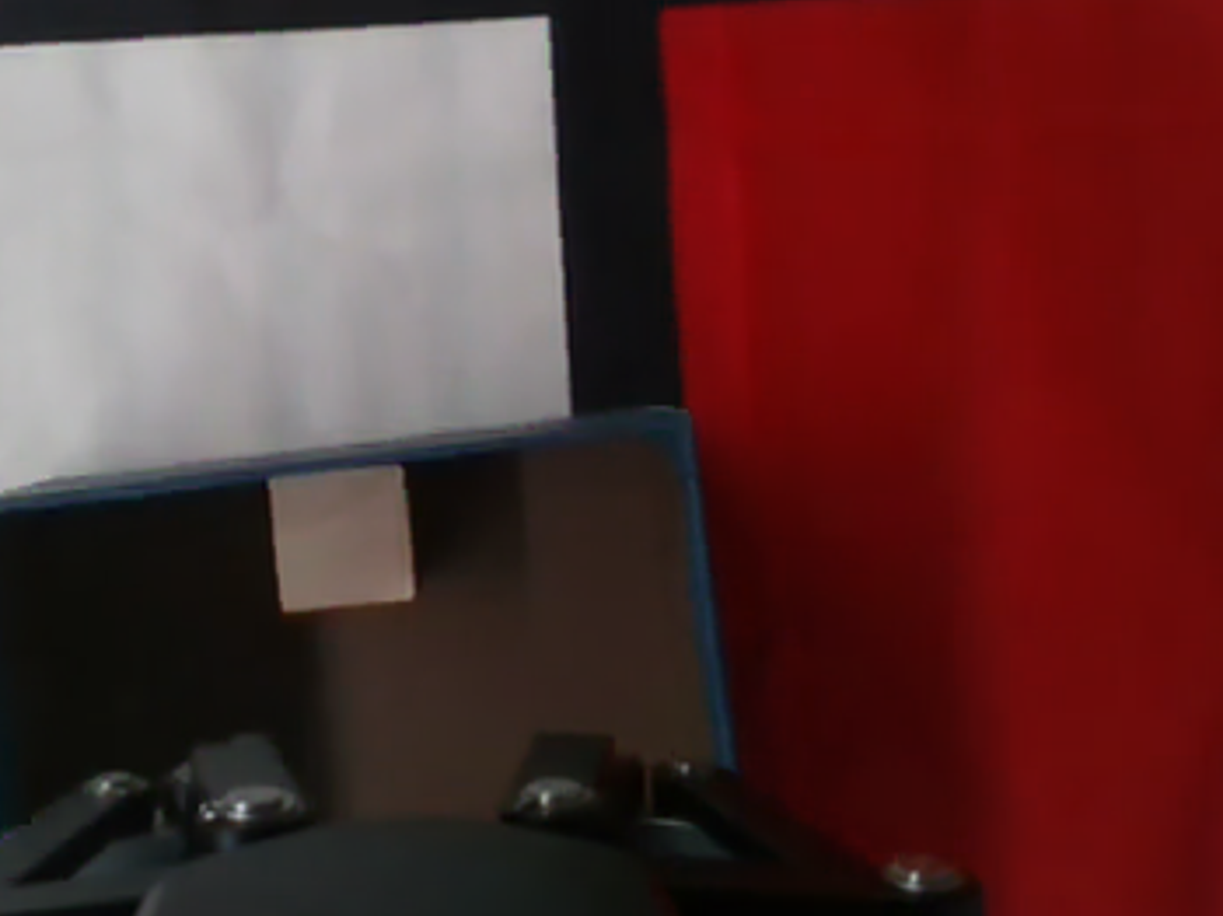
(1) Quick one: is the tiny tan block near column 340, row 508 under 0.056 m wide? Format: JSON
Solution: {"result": true}
